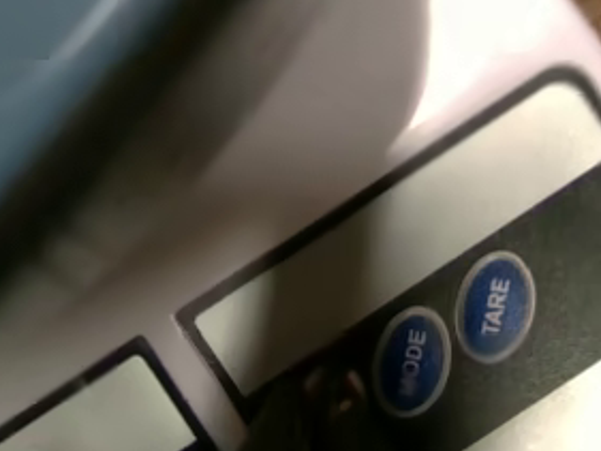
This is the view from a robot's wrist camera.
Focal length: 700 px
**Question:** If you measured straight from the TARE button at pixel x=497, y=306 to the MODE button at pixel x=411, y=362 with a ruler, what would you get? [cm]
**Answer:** ~1.5 cm

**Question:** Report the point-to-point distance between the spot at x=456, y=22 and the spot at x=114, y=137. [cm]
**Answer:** ~5.4 cm

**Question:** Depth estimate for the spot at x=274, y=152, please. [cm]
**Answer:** ~10.1 cm

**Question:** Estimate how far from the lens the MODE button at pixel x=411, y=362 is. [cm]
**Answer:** ~10.1 cm

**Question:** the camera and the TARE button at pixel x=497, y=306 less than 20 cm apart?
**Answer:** yes

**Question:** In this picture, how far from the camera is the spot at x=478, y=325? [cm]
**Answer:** ~10.0 cm

